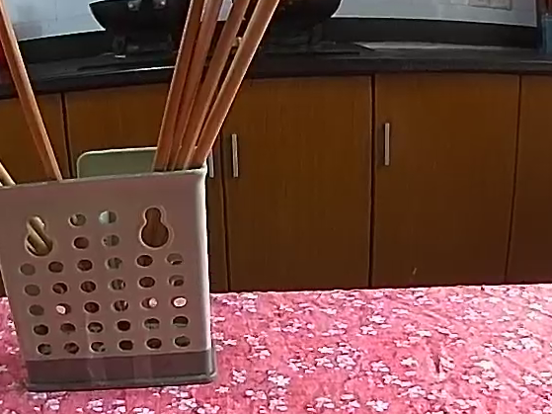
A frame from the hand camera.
1. teleop here, will the perforated beige utensil holder @ column 103, row 258 fit between the pads at 300 mm open?
Yes
2. What is the distance between the camera and the perforated beige utensil holder @ column 103, row 258? Reply in plain English.
Estimated at 357 mm.
